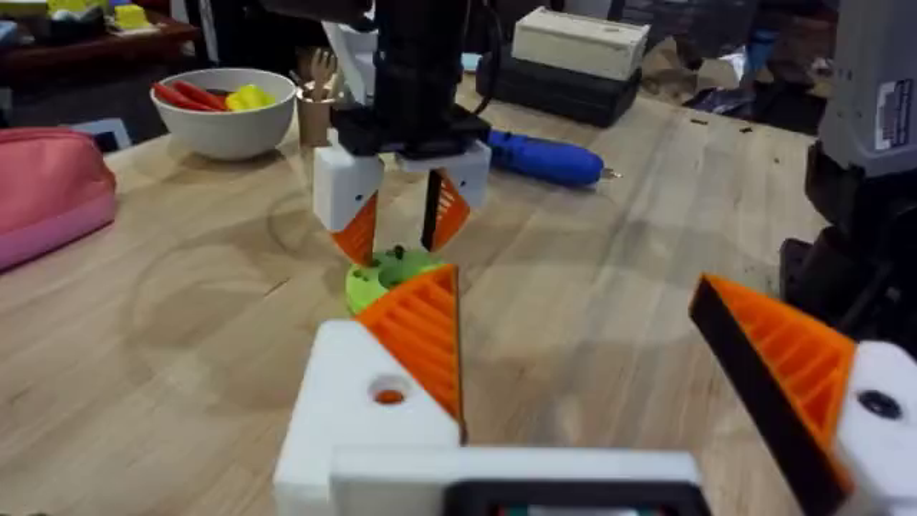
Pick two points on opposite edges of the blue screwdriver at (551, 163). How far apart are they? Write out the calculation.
Physical size ≈ 4.6 cm
Edges: (548, 181), (557, 142)
Size in the image = √((557 − 548)² + (181 − 142)²) = 40 px
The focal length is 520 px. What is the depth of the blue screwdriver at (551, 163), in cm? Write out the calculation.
Depth = focal length × physical size ÷ size in the image = 520 × 4.6 ÷ 40 = 59.8 cm
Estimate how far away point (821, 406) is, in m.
0.147
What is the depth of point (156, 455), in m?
0.303
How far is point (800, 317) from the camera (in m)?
0.171
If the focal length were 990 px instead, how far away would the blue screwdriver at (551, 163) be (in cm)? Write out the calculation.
Depth = focal length × physical size ÷ size in the image = 990 × 4.6 ÷ 40 = 113.8 cm
